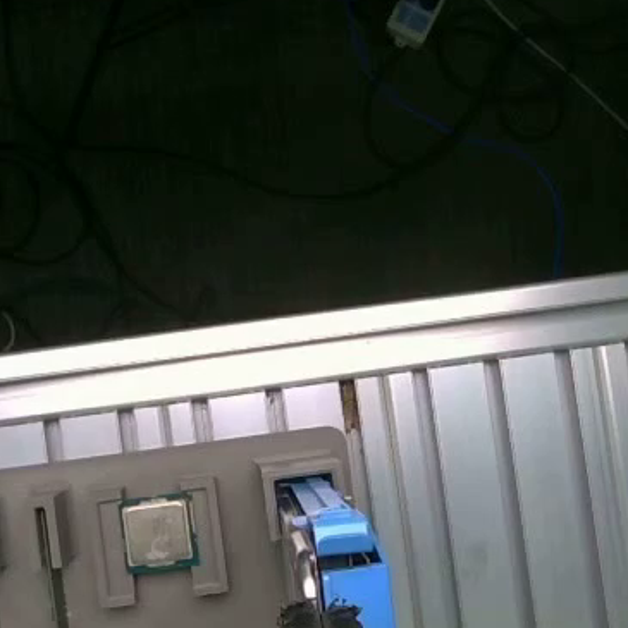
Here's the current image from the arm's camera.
Is the small square chip more than 80 millimeters wide, edge to edge?
no
What's the z-distance of the small square chip from the camera, in millimetres?
341 millimeters
